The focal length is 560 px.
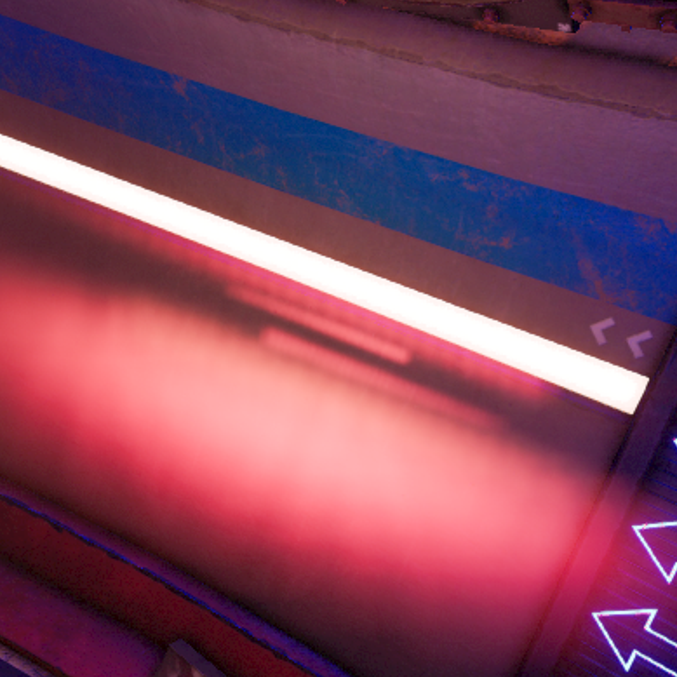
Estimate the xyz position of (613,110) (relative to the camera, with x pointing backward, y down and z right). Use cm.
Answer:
(-610, -249, 301)

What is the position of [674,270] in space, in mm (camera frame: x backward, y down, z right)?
(-7558, -920, 4590)

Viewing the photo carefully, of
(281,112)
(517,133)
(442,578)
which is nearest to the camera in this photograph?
(517,133)

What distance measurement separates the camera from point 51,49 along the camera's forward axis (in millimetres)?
10155

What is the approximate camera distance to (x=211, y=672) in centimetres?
969

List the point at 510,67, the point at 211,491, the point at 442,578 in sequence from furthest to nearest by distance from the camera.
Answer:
the point at 211,491, the point at 442,578, the point at 510,67

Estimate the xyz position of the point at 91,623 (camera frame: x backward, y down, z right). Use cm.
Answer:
(-1099, 566, -489)

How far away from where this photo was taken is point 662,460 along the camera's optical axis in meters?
7.95

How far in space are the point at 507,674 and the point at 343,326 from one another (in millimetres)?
6581

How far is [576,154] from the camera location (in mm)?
6883

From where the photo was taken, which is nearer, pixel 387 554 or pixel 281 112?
pixel 281 112

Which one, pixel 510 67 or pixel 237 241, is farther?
pixel 237 241

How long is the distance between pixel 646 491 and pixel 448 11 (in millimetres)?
6902

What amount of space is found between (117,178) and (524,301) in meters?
8.23

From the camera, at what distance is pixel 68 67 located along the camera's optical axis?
1035 centimetres

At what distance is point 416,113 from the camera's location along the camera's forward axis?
25.1 ft

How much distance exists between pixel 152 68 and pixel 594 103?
7120 millimetres

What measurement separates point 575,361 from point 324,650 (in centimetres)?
711

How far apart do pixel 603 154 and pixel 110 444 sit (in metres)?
10.6

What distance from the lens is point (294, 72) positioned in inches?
318

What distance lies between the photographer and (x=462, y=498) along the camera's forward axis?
9.63 metres

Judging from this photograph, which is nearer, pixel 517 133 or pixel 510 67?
pixel 510 67

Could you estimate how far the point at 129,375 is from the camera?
1172 cm
